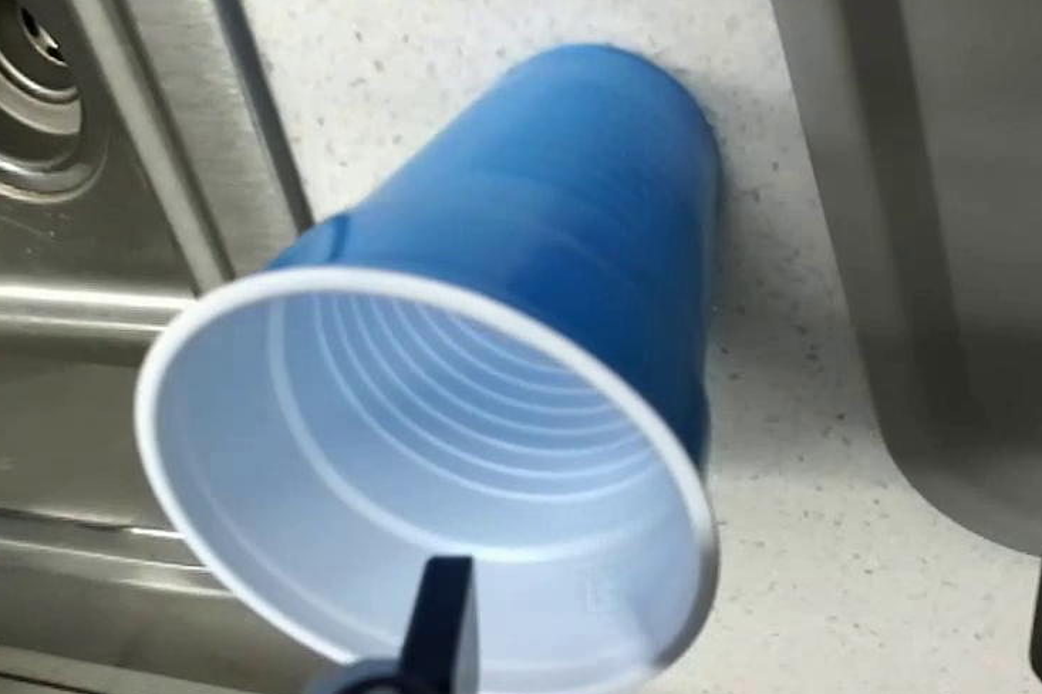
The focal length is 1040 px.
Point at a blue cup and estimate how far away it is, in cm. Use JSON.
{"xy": [421, 396], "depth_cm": 20.9}
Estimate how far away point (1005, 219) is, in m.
0.221
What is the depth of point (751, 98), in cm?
22.0
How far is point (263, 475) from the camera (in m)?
0.187
